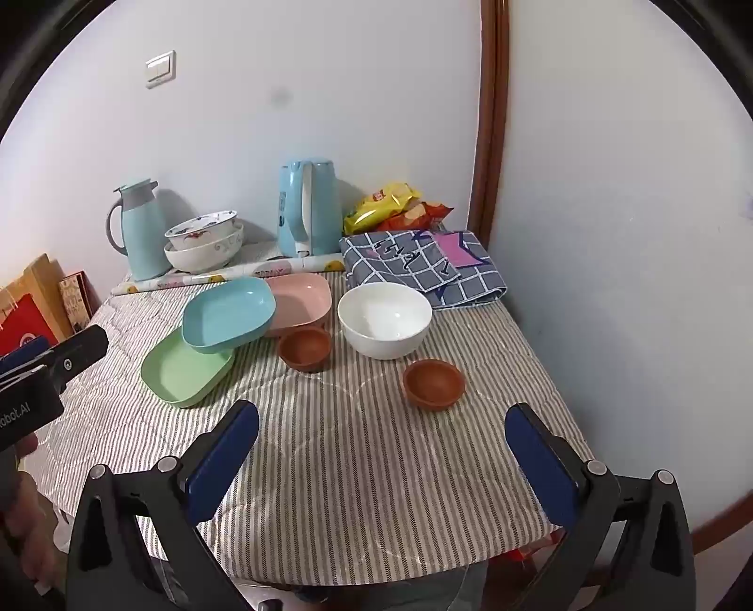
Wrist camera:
Question: Tell me how far it is between the light blue electric kettle at (309, 202) and the blue plate at (226, 317). A rough figure will do. Write numbers in words.
Answer: Twenty-seven centimetres.

Question: between the white bowl at (385, 319) and the light blue electric kettle at (309, 202) which is further from camera
Answer: The light blue electric kettle.

Question: In the real world, how wide is the white bowl at (385, 319)? A rough figure will do. Write numbers in words.
Answer: Twelve centimetres.

Question: Say the depth of the blue plate at (226, 317). A rough figure will do. Write numbers in words.
Answer: Thirty-nine centimetres.

